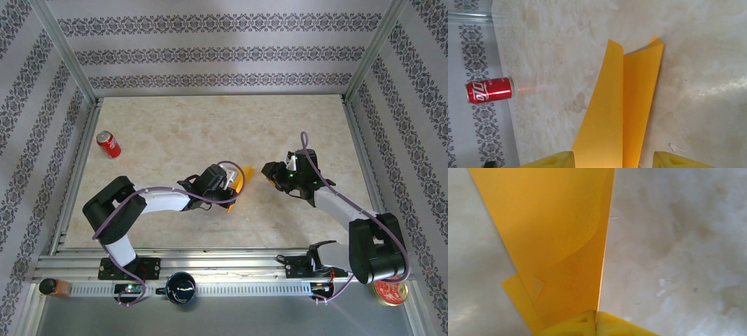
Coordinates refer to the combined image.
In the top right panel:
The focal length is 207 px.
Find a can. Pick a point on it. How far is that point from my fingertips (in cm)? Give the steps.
Where the fingertips would meet: pixel (613, 161), depth ≈ 9.3 cm
Can: pixel (489, 89), depth ≈ 56.2 cm
Forward = object depth − fingertip depth = 56.2 − 9.3 = 46.9 cm
Right of the fingertips ≈ -34.0 cm
Down from the fingertips ≈ -1.9 cm
Distance = √(forward² + right² + down²) = √(46.9² + (-34.0)² + (-1.9)²) = 58.0 cm
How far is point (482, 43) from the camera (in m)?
0.758
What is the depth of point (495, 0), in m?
0.659
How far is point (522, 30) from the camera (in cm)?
46.9
